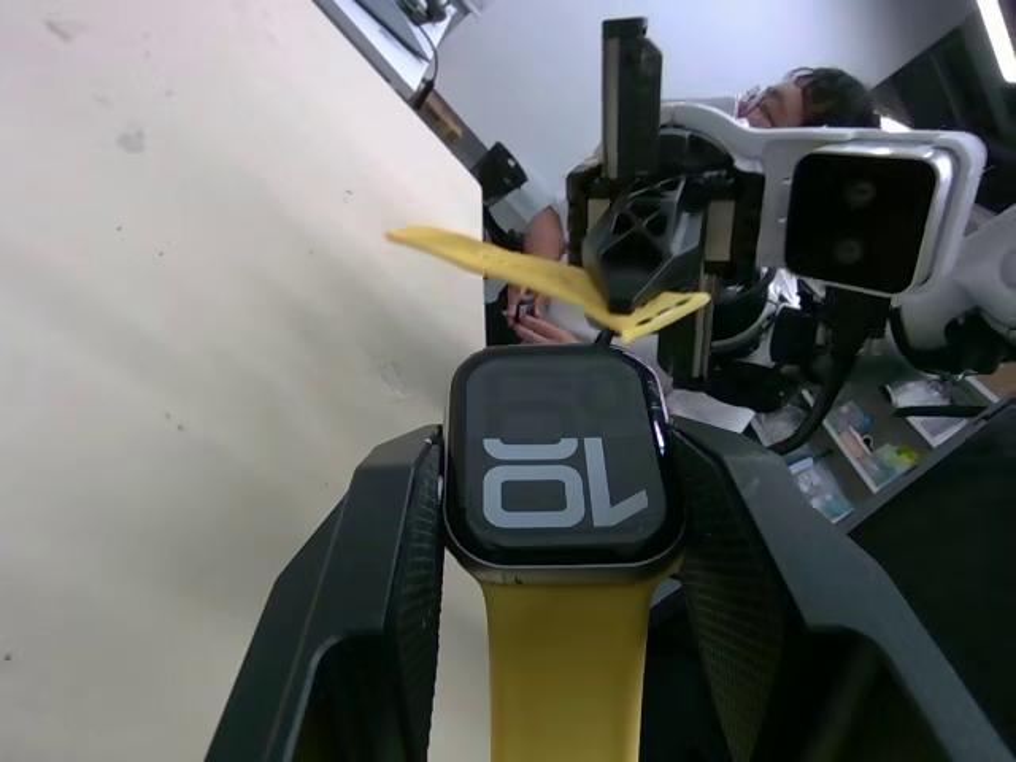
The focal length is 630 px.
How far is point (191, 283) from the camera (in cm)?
20.2
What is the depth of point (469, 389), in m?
0.101
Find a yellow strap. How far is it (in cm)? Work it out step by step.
Pixel: (565, 643)
Endpoints: (491, 673), (642, 670)
Size in pixels = √((642 - 491)² + (673 - 670)²) = 151 px
True size ≈ 2.2 cm
Depth = focal length × true size / size in pixels = 630 × 2.2 / 151 = 9.2 cm
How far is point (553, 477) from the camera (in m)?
0.090
